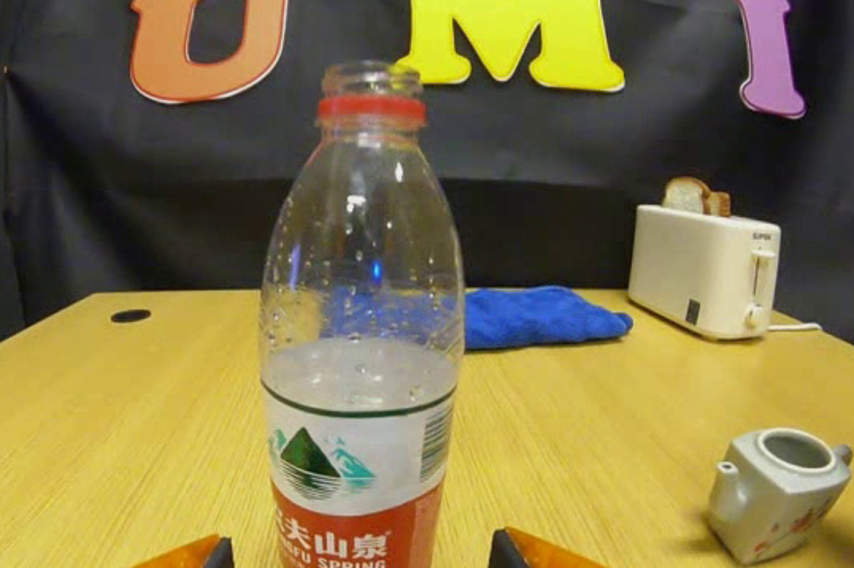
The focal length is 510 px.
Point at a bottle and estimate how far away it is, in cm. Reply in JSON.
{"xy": [359, 303], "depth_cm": 12.3}
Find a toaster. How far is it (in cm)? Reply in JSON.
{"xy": [705, 256], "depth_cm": 46.3}
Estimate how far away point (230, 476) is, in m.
0.277
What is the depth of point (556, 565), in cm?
11.8
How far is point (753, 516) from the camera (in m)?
0.173
